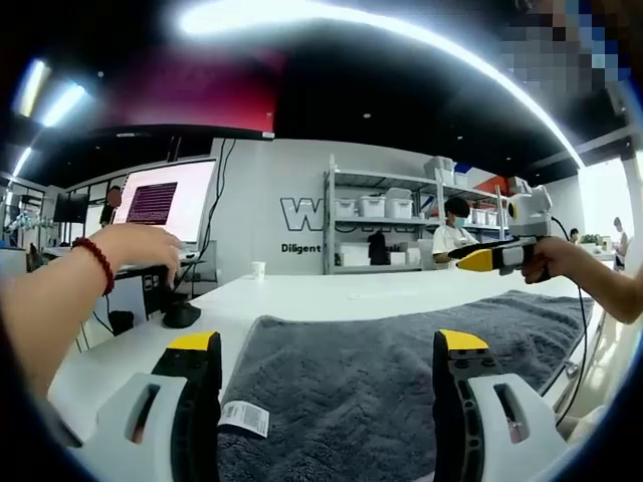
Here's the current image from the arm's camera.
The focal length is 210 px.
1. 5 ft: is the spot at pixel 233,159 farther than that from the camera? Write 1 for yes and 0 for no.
1
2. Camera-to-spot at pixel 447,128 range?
~8.4 ft
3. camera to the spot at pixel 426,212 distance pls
~10.1 ft
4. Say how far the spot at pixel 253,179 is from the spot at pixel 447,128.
~9.8 ft
